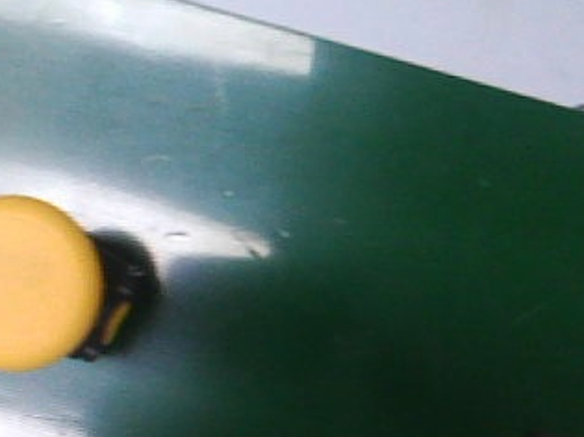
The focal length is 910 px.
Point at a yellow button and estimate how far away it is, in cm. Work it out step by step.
Location: (12, 271)
Endpoints: (13, 197), (13, 369)
Apparent size = 369 − 197 = 172 px
Physical size ≈ 3.5 cm
Distance from the camera = focal length × physical size / apparent size = 910 × 3.5 / 172 = 18.5 cm
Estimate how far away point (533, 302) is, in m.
0.266
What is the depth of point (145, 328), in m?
0.269
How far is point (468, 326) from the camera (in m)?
0.266
